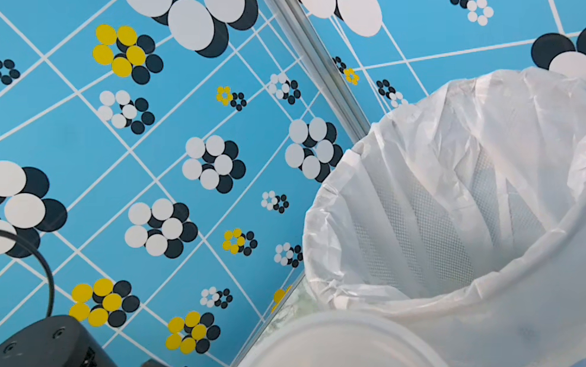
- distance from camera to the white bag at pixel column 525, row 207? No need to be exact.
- About 39 centimeters.
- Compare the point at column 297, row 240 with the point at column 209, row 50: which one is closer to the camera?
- The point at column 209, row 50.
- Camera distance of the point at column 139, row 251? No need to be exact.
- About 67 centimeters.
